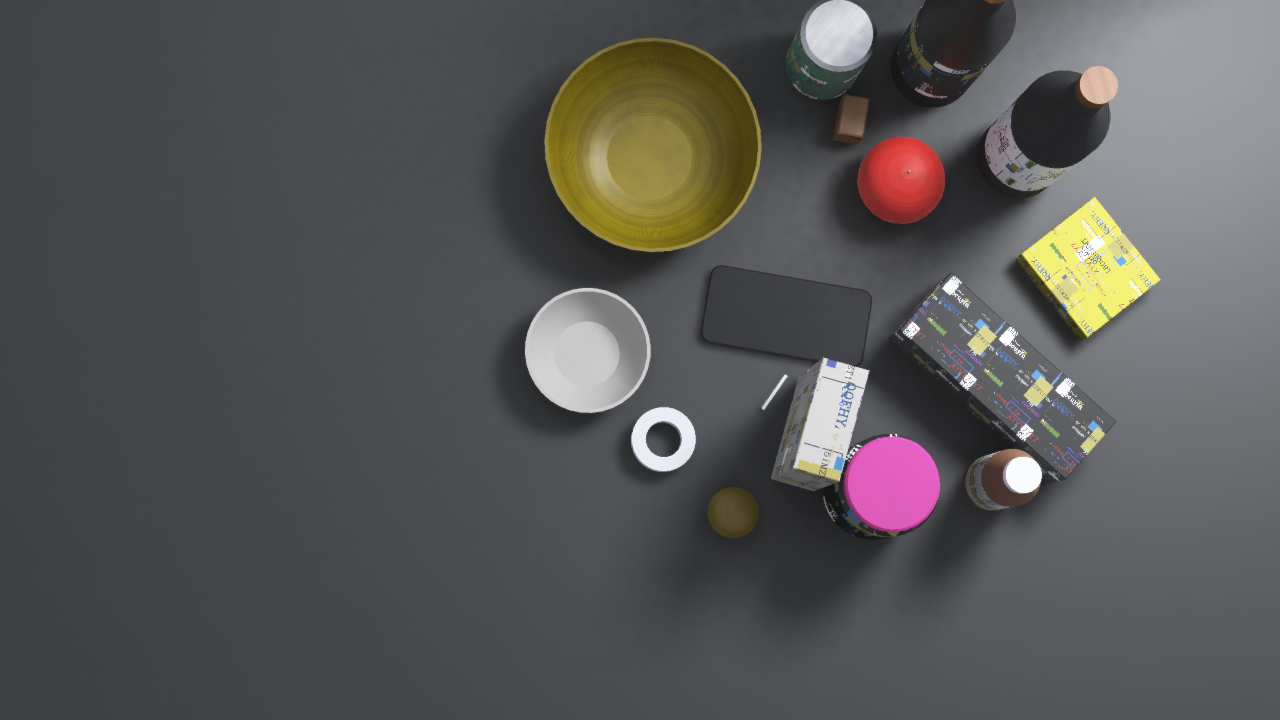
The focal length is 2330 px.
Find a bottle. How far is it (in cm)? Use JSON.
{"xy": [1046, 131], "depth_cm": 190.5}
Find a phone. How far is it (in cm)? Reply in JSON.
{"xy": [785, 316], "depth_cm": 208.3}
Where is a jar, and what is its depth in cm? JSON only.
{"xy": [884, 488], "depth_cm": 195.0}
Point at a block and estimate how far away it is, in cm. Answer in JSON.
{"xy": [851, 119], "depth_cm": 207.7}
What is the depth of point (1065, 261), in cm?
207.8
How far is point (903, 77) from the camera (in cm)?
207.8
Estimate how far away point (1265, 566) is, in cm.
208.9
